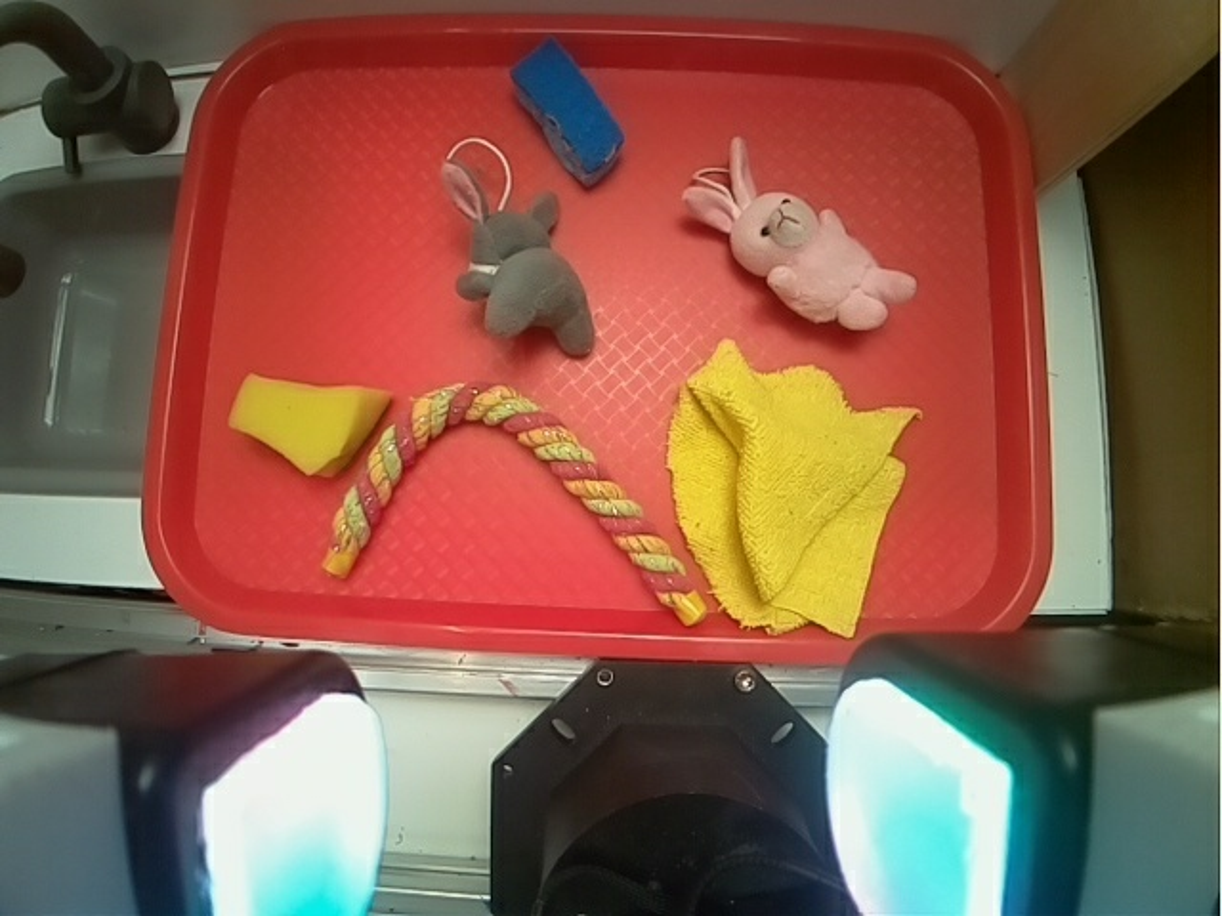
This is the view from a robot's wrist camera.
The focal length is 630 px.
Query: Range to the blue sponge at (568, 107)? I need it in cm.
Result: 28.5 cm
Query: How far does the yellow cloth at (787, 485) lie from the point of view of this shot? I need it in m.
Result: 0.262 m
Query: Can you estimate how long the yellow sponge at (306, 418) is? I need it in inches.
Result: 2.3 in
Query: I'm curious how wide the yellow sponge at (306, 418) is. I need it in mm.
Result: 38 mm
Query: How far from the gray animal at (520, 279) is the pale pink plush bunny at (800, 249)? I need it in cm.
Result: 12.0 cm
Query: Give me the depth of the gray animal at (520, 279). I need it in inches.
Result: 9.9 in
